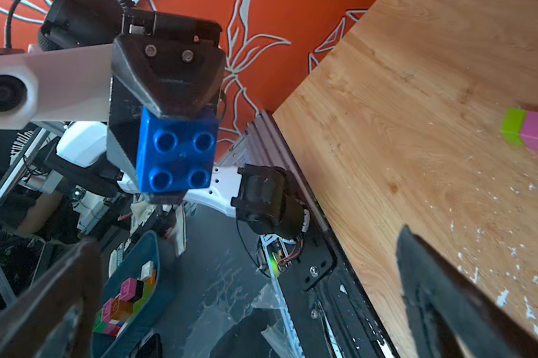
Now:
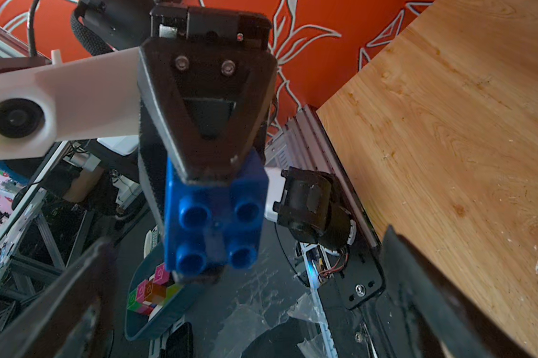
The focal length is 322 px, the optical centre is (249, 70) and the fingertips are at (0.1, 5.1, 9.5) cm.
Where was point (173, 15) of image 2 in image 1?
[142, 17]
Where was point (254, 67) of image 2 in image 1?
[208, 54]
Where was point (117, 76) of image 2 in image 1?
[94, 61]
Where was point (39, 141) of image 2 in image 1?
[21, 114]
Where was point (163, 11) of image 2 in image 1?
[133, 13]
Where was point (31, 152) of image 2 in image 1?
[13, 125]
